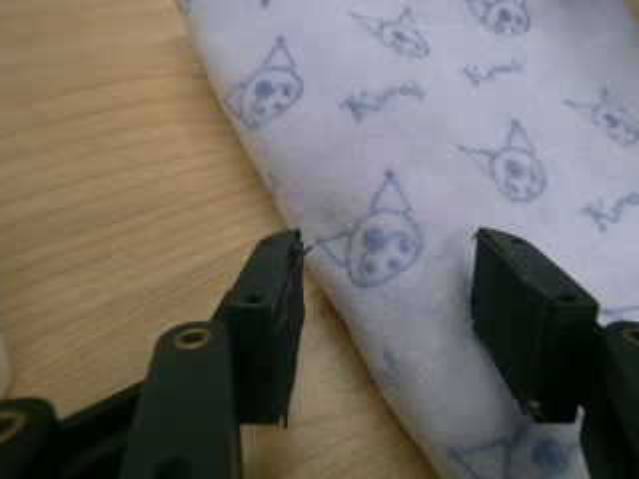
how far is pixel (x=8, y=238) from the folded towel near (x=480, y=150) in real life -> 134 mm
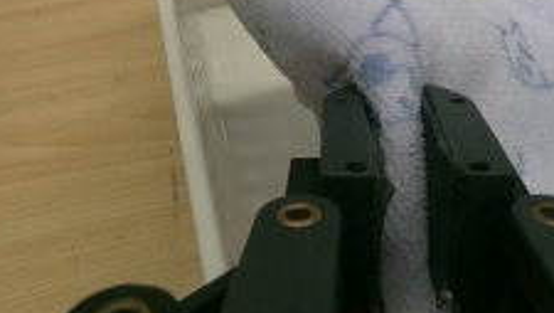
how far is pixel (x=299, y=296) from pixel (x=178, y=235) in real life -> 186 mm
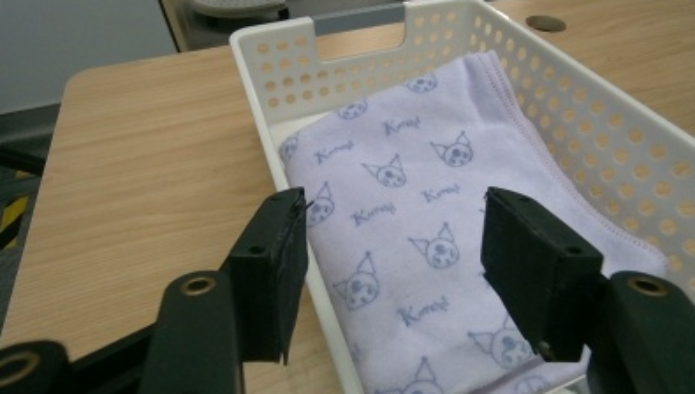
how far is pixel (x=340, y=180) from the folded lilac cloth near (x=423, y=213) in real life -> 56 mm
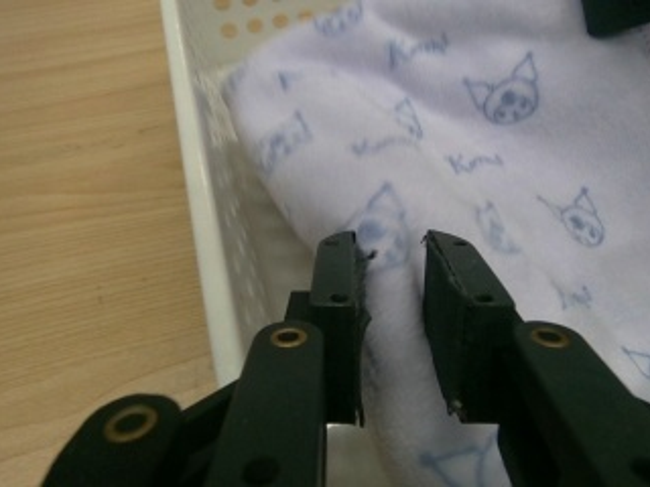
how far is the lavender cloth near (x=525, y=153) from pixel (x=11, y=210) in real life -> 240 mm
